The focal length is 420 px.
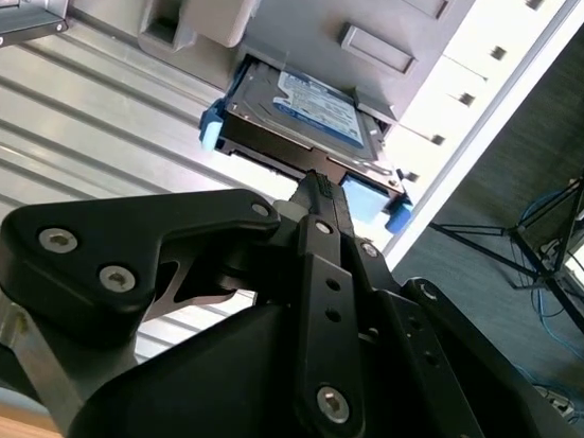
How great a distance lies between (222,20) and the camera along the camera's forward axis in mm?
190

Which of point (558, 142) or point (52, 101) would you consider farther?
point (558, 142)

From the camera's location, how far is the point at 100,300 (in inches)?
2.62

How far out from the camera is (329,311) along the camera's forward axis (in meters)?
0.09

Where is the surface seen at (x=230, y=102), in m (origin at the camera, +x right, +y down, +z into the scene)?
(-0.031, -0.058, 0.210)

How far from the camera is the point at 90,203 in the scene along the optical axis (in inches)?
3.36

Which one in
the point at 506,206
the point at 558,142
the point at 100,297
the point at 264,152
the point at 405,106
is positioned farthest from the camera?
the point at 506,206

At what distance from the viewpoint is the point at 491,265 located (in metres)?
1.44

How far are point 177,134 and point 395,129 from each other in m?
0.19

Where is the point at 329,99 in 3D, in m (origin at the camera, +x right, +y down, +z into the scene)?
(0.026, -0.084, 0.297)

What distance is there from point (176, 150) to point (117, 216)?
30.8cm

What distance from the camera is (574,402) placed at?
5.807 feet

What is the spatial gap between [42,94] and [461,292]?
1.45 m

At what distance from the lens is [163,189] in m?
0.40

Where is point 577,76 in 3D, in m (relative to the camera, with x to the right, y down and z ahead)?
(0.751, -0.374, 1.105)

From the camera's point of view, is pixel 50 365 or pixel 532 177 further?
pixel 532 177

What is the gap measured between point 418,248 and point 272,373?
55.41 inches

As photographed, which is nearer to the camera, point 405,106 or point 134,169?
point 405,106

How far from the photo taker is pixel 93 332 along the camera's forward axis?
69 millimetres

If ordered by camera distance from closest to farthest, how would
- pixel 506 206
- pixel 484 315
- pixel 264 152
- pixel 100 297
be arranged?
pixel 100 297 < pixel 264 152 < pixel 506 206 < pixel 484 315

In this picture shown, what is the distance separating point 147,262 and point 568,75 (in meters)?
1.33

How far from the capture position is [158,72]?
34.5 cm

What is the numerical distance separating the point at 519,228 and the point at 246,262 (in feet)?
4.23
